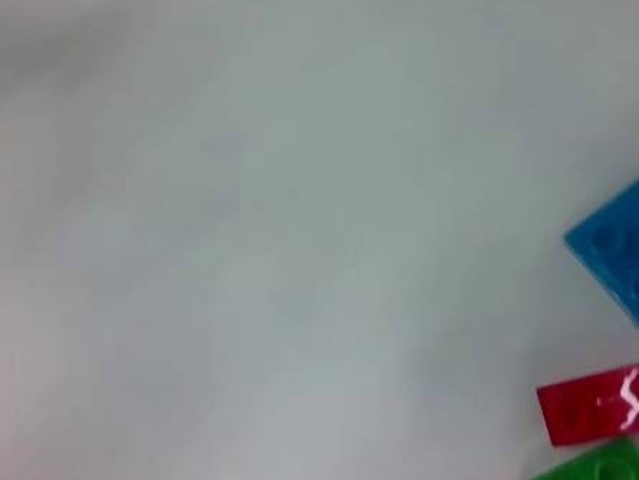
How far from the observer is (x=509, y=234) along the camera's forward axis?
24.5cm

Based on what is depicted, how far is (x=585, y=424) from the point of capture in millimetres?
220

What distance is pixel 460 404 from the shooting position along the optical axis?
0.240 meters

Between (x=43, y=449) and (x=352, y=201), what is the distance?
0.397 ft

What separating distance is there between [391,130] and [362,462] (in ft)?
0.317

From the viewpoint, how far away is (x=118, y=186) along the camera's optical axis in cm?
28.4

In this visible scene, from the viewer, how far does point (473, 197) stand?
25.0 centimetres

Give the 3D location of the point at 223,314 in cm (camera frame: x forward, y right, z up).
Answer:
(26.5, -2.9, -2.2)

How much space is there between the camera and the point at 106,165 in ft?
0.940

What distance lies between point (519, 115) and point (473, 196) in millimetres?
27

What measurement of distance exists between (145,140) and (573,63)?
0.447ft

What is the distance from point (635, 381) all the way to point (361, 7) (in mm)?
138

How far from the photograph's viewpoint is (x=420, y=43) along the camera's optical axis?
264mm

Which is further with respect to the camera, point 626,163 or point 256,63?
point 256,63

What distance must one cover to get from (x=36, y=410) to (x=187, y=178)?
85 millimetres

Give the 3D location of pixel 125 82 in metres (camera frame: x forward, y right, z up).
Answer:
(0.291, -0.065, 0.053)

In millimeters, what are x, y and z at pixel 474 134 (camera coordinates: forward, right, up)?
(254, 46, 31)

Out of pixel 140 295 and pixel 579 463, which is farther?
pixel 140 295

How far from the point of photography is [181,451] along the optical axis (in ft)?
0.855

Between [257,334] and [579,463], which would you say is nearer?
[579,463]

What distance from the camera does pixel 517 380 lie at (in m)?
0.237
